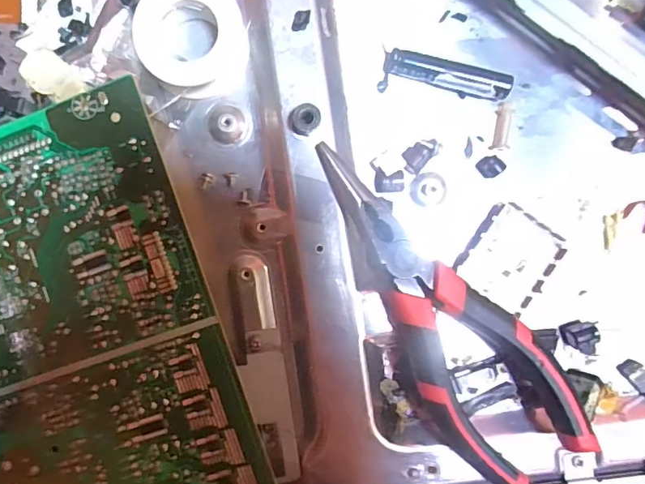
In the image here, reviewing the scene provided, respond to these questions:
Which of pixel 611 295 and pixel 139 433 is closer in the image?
pixel 139 433

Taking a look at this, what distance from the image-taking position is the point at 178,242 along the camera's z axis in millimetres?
194

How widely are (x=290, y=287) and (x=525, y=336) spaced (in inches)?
3.79

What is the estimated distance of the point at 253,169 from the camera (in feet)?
0.735

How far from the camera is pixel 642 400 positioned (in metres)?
0.235

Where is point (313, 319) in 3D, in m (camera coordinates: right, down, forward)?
(-0.006, 0.035, 0.222)

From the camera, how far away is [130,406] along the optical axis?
0.193 m

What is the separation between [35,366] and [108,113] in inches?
4.18

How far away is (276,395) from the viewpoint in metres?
0.218

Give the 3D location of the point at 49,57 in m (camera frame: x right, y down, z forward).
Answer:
(-0.119, -0.079, 0.211)

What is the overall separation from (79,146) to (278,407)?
0.448 feet

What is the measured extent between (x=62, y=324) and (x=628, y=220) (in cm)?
24.2

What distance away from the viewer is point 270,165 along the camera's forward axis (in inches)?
8.77

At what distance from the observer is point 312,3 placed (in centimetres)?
22.0

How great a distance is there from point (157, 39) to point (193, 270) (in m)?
0.094

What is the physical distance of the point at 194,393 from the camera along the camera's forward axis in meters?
0.194

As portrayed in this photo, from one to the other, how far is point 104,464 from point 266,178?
0.449 feet

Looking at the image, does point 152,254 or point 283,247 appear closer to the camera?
point 152,254

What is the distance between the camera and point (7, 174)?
0.191m

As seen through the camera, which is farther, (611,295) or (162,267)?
(611,295)

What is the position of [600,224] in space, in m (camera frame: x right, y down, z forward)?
(0.117, -0.006, 0.237)
